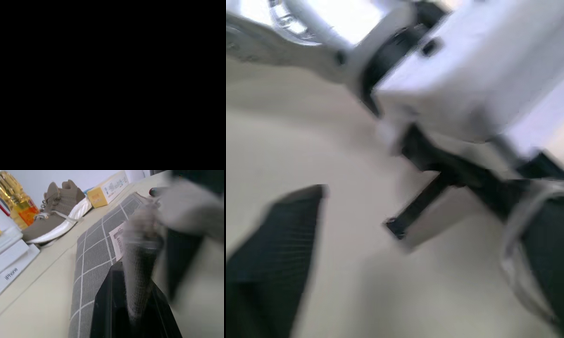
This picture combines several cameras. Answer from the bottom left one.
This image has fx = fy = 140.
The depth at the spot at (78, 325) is 106 mm.
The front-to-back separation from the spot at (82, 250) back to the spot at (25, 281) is 64 mm.
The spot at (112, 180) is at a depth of 467 mm.
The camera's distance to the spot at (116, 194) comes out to 484 mm.
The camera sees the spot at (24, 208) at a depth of 451 mm.
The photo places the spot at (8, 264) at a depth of 267 mm.
